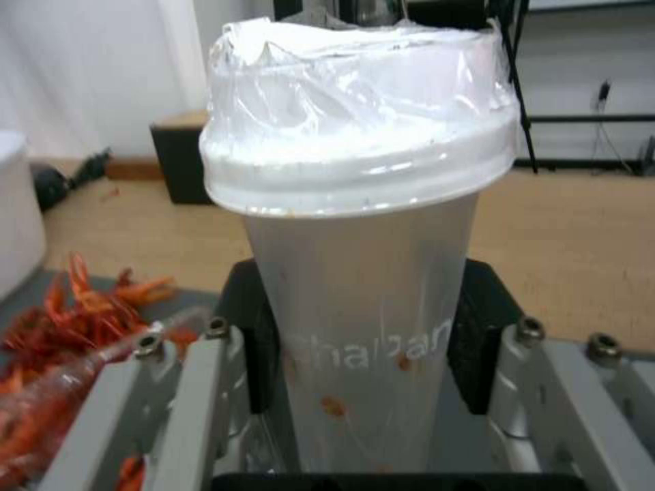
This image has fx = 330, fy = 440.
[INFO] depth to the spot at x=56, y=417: 18 centimeters
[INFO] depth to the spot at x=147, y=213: 42 centimeters
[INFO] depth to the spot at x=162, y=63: 46 centimeters
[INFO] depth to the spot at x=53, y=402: 18 centimeters
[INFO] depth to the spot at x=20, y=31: 54 centimeters
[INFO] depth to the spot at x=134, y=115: 50 centimeters
